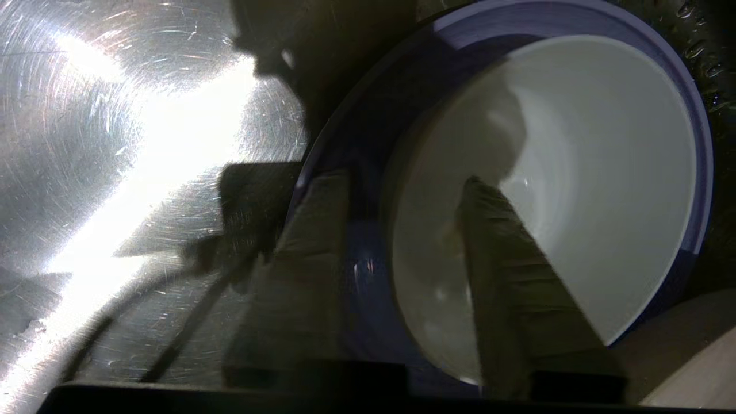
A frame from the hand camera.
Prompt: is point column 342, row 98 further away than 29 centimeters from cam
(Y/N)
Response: N.

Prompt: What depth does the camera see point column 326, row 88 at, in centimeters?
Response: The camera is 12.0 centimeters from point column 326, row 88.

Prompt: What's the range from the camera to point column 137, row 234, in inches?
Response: Roughly 4.6 inches from the viewpoint.

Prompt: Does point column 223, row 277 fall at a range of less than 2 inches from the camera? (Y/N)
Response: N.

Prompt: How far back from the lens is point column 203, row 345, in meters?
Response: About 0.133 meters from the camera.

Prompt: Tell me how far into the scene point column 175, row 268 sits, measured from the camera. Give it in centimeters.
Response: That's 12.3 centimeters.

